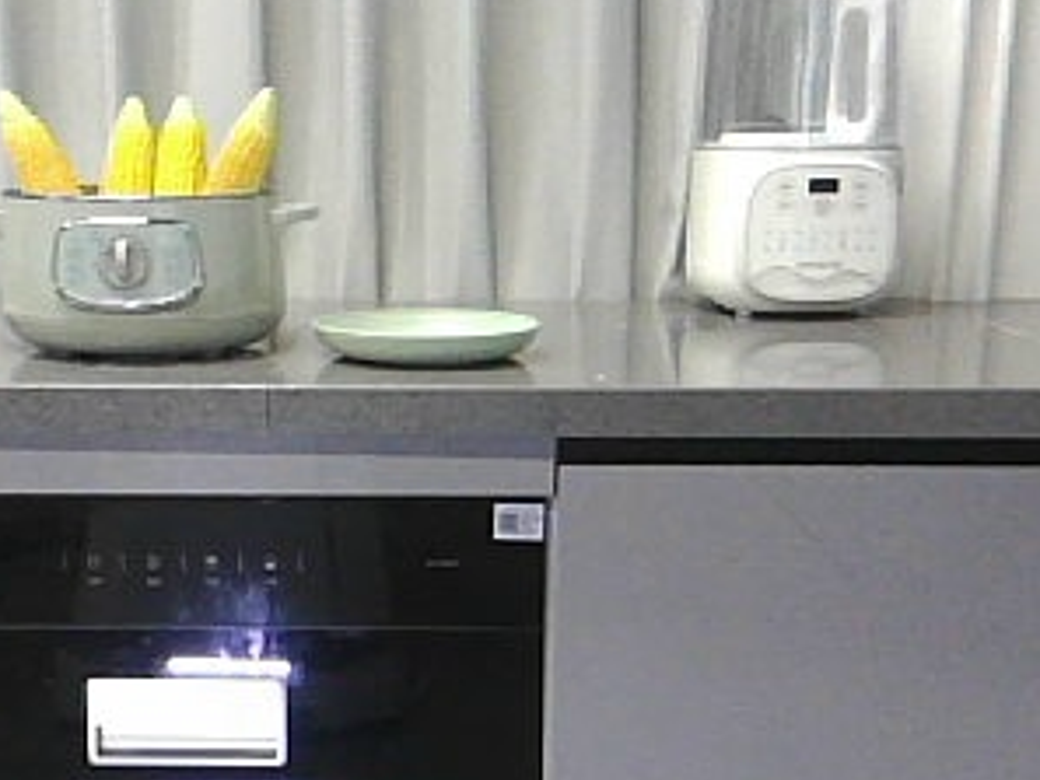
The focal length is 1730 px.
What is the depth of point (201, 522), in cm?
138.0
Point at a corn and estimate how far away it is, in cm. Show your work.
Location: (243, 162)
Edge pixels: (230, 189), (275, 99)
Apparent span = √((275 - 230)² + (189 - 99)²) = 101 px
Actual span ≈ 8.6 cm
Distance = focal length × actual span / apparent span = 1730 × 8.6 / 101 = 147.3 cm
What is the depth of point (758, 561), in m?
1.37
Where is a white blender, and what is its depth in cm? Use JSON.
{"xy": [796, 162], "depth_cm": 169.9}
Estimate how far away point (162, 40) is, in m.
1.89
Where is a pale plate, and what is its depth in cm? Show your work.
Location: (390, 334)
Edge pixels: (320, 337), (530, 337)
Apparent span = 530 - 320 = 210 px
Actual span ≈ 17.5 cm
Distance = focal length × actual span / apparent span = 1730 × 17.5 / 210 = 144.2 cm
